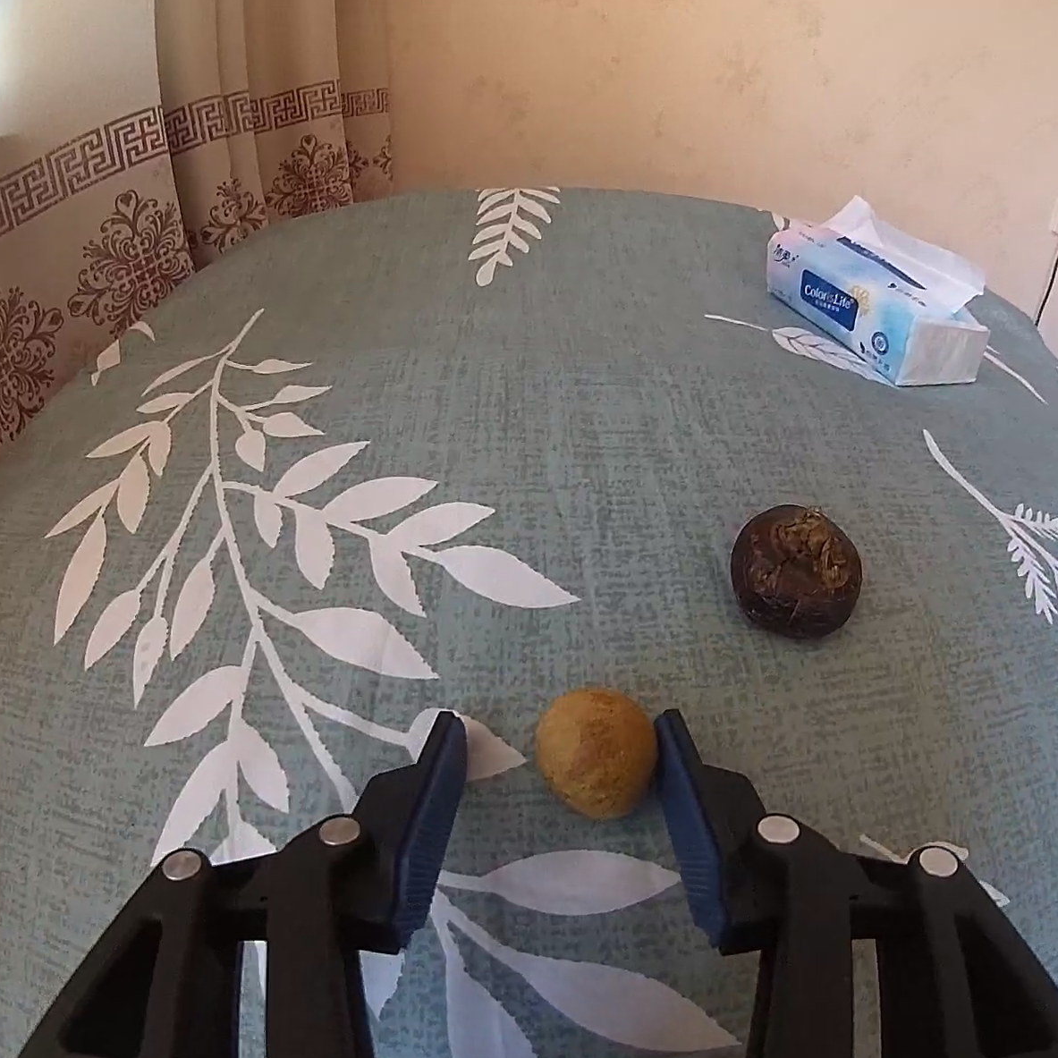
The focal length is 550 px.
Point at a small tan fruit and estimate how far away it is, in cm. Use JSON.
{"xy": [596, 765], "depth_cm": 10.3}
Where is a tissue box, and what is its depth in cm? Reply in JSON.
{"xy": [878, 308], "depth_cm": 22.6}
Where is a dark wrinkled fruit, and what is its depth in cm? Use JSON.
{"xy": [795, 577], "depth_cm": 13.7}
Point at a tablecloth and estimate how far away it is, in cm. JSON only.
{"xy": [565, 461], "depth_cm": 18.7}
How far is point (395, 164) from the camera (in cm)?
75.7
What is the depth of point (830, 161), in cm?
71.8
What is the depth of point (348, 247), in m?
0.32
